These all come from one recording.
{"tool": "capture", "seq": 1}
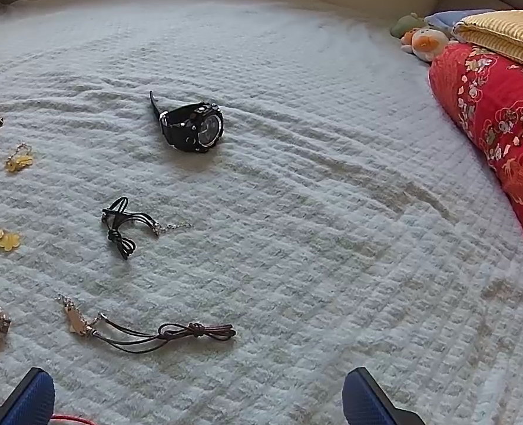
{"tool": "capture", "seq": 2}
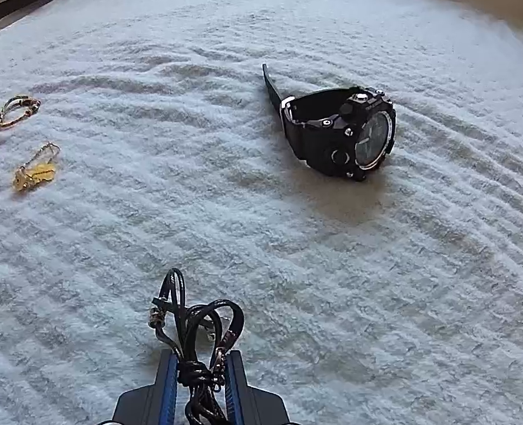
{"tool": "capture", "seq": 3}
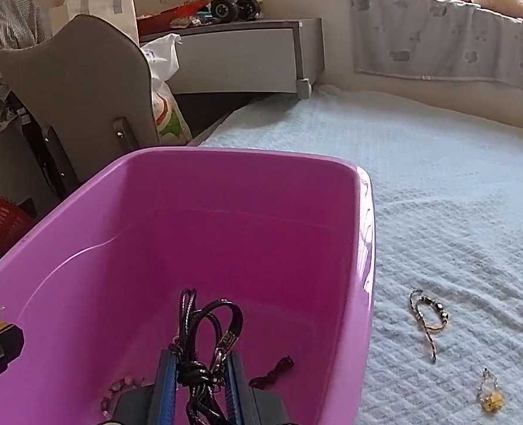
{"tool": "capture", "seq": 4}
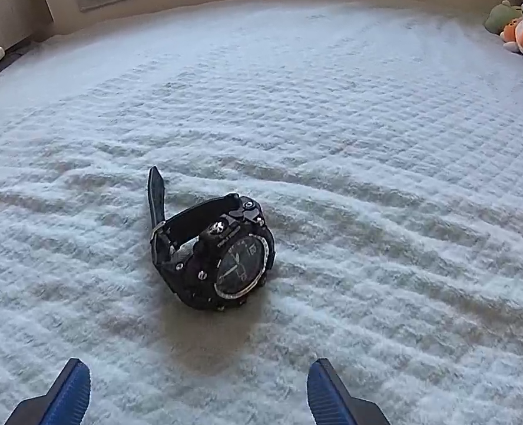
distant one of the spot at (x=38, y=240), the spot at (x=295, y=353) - The spot at (x=38, y=240).
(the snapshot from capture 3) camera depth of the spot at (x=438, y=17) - 40.6 inches.
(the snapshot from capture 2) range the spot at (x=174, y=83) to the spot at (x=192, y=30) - 6.4 inches.
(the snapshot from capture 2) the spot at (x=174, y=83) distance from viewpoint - 11.8 inches.
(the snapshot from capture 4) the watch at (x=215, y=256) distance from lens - 6.9 inches.
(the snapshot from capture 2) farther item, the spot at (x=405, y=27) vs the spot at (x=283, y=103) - The spot at (x=405, y=27).
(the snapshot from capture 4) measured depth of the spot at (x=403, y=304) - 7.6 inches.
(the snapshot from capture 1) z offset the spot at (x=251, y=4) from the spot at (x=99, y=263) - 29.9 inches.
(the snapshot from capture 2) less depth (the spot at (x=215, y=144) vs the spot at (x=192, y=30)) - The spot at (x=215, y=144).
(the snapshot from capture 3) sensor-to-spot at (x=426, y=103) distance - 47.1 inches.
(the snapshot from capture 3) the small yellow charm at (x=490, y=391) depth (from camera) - 12.0 inches.
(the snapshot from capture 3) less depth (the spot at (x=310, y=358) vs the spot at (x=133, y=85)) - The spot at (x=310, y=358).
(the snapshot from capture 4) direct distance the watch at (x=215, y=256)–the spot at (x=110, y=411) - 3.8 inches.
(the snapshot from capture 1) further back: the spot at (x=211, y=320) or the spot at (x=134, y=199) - The spot at (x=134, y=199).
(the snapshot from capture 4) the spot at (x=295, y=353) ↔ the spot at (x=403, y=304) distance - 2.8 inches.
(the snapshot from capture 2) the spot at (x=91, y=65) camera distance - 13.9 inches.
